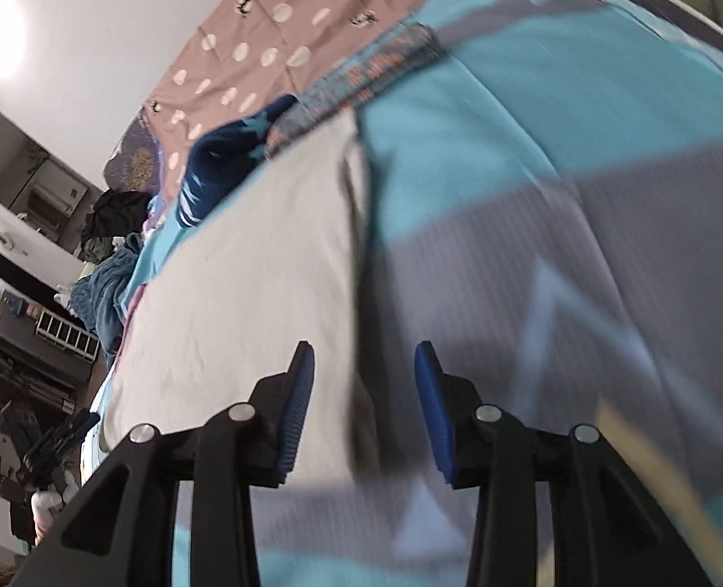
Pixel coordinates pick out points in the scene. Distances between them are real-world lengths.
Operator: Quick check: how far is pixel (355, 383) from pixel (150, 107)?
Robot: 61.4 in.
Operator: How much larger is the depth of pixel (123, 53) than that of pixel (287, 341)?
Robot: 29.0 in.
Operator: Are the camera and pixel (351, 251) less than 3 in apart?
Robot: No.
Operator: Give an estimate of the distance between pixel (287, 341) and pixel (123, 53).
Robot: 65.2 in.
